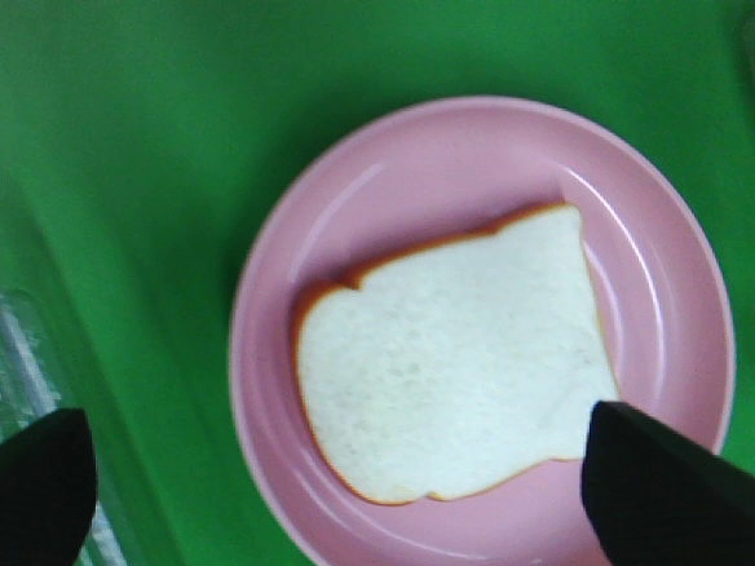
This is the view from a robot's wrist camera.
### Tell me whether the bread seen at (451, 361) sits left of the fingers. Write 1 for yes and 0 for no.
0

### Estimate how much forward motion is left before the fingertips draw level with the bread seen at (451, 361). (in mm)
124 millimeters

